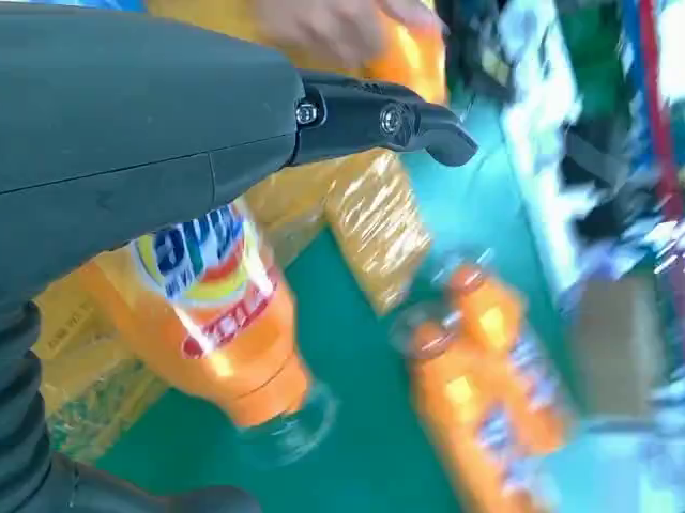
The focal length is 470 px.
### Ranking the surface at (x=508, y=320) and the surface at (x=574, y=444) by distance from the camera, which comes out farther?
The surface at (x=574, y=444).

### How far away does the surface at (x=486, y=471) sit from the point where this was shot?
44.1 cm.

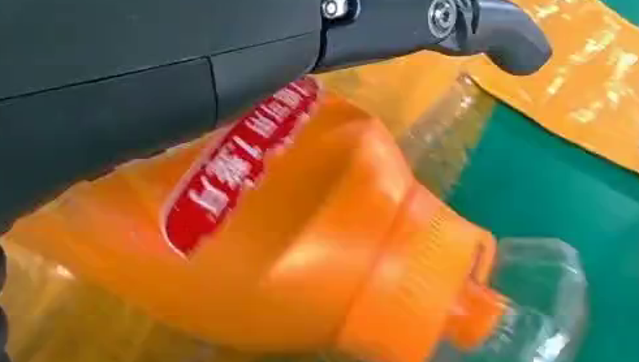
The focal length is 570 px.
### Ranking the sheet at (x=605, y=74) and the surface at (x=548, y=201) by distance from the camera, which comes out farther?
The sheet at (x=605, y=74).

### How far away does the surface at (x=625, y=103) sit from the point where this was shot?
24.3 cm.

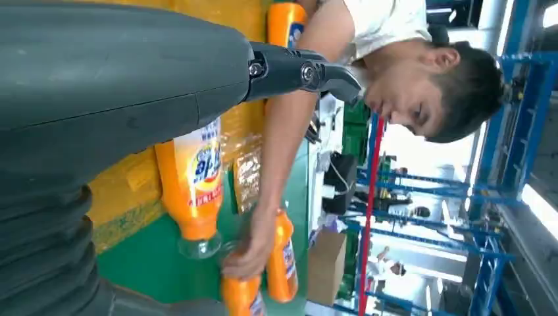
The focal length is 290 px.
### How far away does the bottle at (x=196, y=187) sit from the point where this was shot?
34.3 cm.

